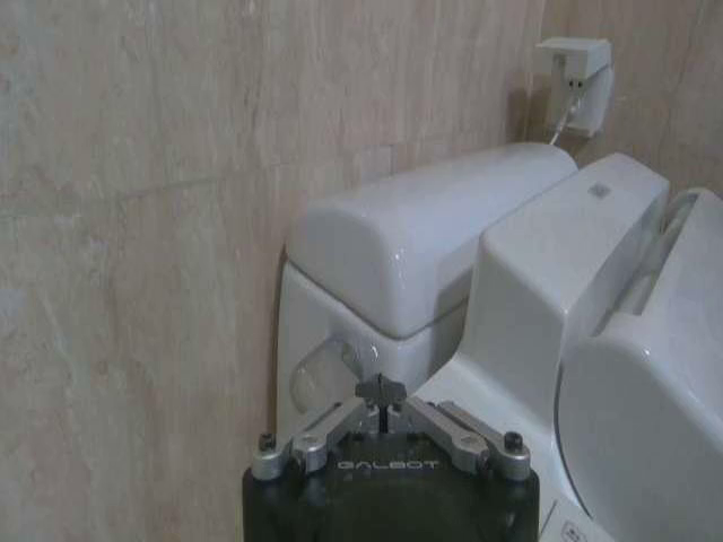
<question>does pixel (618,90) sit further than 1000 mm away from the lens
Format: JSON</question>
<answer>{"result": false}</answer>
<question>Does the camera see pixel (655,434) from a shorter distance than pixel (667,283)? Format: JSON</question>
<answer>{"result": true}</answer>
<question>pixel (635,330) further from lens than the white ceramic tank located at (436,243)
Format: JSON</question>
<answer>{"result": false}</answer>
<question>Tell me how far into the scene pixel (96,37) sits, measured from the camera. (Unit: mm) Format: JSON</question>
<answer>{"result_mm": 245}</answer>
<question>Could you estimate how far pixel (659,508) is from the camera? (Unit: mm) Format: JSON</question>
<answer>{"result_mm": 192}</answer>
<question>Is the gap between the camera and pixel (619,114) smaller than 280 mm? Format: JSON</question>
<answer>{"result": false}</answer>
